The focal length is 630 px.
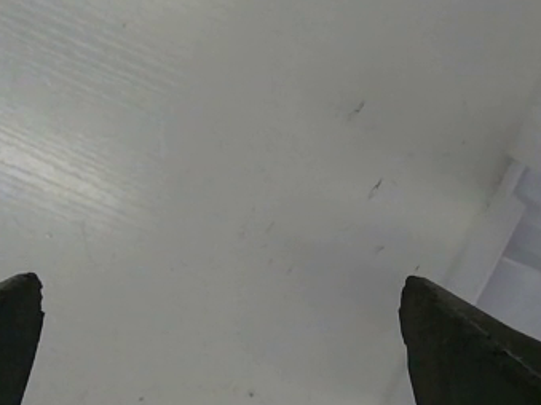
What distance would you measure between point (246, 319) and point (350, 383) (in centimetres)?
6.0

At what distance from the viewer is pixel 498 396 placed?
94 millimetres

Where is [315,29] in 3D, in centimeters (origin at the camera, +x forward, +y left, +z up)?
(27.2, -1.9, 7.4)

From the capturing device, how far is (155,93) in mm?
284

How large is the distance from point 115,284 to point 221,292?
5.3cm

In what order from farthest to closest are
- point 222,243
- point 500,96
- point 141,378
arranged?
point 141,378 > point 222,243 > point 500,96

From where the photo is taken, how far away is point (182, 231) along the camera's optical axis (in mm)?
298

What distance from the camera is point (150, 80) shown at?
0.927ft

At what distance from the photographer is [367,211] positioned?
28.8 centimetres

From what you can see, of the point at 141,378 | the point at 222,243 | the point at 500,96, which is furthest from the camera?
the point at 141,378

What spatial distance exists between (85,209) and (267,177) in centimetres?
9.0

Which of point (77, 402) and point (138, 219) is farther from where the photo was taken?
point (77, 402)

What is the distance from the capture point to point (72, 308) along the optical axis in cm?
31.3

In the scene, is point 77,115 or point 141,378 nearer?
point 77,115

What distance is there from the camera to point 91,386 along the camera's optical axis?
323 mm

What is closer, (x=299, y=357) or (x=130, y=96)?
(x=130, y=96)

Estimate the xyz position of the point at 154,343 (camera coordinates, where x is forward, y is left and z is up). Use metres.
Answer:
(0.314, 0.059, -0.071)

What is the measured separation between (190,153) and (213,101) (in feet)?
0.087

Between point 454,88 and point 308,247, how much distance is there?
95 millimetres

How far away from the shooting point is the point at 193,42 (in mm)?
277

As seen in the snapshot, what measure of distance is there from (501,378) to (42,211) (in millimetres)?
256

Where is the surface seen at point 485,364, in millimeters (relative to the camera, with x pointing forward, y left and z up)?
(99, -33, -25)

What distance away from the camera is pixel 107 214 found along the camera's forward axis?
29.9 cm
